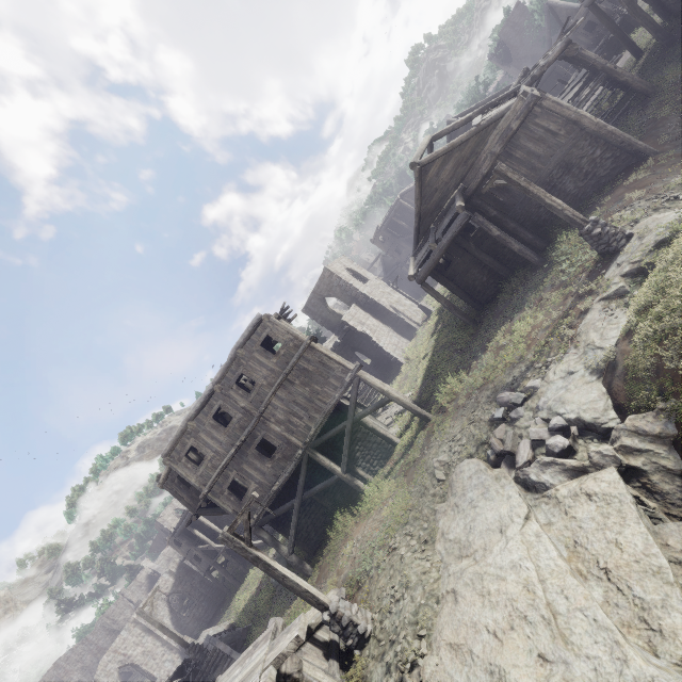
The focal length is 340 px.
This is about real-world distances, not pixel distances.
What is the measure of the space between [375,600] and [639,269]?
40.7ft

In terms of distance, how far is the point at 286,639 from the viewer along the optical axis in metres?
5.26

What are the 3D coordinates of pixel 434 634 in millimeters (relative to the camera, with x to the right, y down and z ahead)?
(1991, 6269, 7281)

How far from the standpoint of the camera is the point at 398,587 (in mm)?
9359

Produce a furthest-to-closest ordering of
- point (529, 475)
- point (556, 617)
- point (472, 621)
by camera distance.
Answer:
point (529, 475) > point (472, 621) > point (556, 617)

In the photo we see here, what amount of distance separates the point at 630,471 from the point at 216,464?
1634 centimetres

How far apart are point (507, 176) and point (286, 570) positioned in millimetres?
14030

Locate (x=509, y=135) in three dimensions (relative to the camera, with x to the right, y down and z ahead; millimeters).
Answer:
(7801, -9475, 15750)

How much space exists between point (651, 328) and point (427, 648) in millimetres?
8483

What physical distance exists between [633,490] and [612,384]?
2.74 metres

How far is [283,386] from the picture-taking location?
17.5 metres

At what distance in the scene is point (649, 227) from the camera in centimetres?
1054

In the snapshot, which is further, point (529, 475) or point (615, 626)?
point (529, 475)

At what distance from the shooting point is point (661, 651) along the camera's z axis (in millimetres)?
4582

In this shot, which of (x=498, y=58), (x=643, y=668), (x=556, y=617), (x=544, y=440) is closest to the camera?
(x=643, y=668)

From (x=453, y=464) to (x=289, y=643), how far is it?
343 inches

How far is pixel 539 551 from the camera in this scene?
6.70 metres

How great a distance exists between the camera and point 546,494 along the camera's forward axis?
8.23m

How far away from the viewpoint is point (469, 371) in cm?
1631

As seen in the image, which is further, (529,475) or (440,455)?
(440,455)

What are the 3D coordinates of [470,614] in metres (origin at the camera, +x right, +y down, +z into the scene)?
(2.57, 5.42, 6.76)

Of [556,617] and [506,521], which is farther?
[506,521]

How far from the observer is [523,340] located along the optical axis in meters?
12.4
